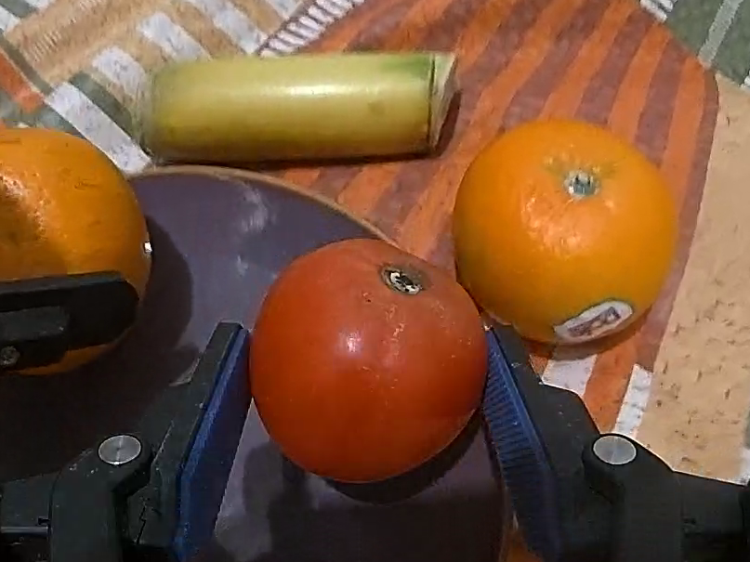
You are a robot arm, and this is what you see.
(1) Is the large tomato at 369,346's width under 0.02 m? Answer yes or no.
Solution: No
(2) How far does the sticker at 607,317 lie from the point of view of this shot?
Solution: Close to 0.130 m.
